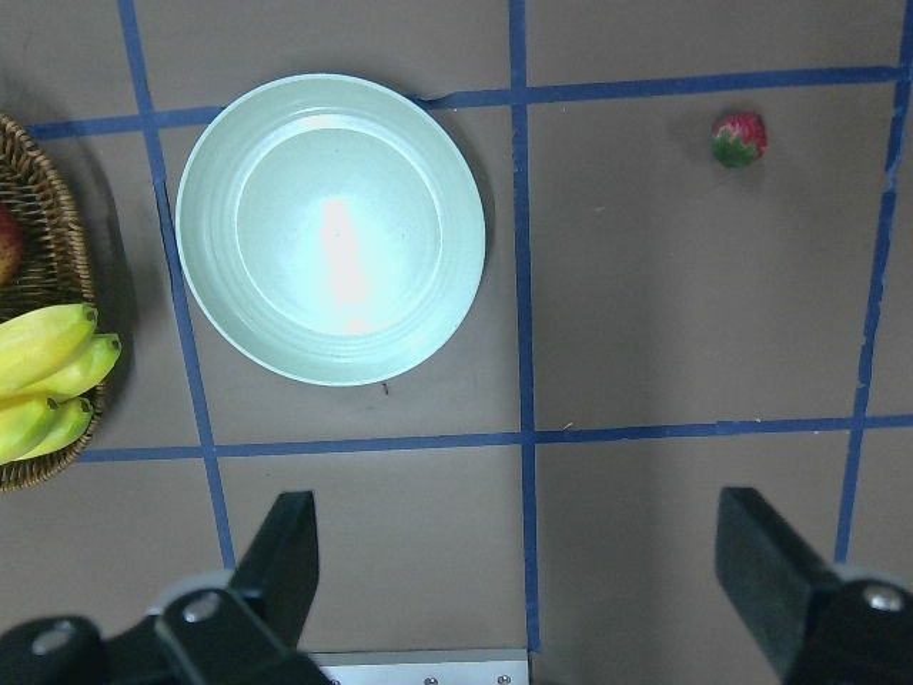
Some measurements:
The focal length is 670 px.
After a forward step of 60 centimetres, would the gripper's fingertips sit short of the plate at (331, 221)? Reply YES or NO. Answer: NO
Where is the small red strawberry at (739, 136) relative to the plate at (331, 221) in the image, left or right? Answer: Right
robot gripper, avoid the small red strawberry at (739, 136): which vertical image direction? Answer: Down
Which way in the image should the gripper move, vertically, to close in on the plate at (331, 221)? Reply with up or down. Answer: Up
